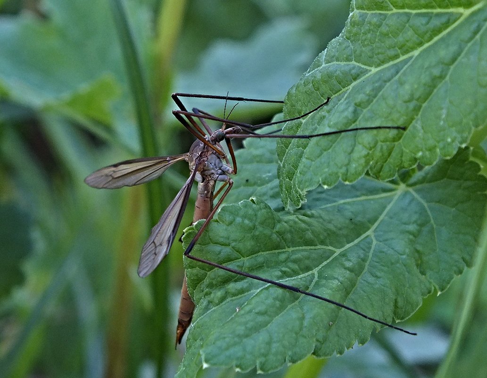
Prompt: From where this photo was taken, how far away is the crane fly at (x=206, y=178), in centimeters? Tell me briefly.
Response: 9.2 centimetres.

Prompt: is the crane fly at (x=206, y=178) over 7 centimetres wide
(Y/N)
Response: N

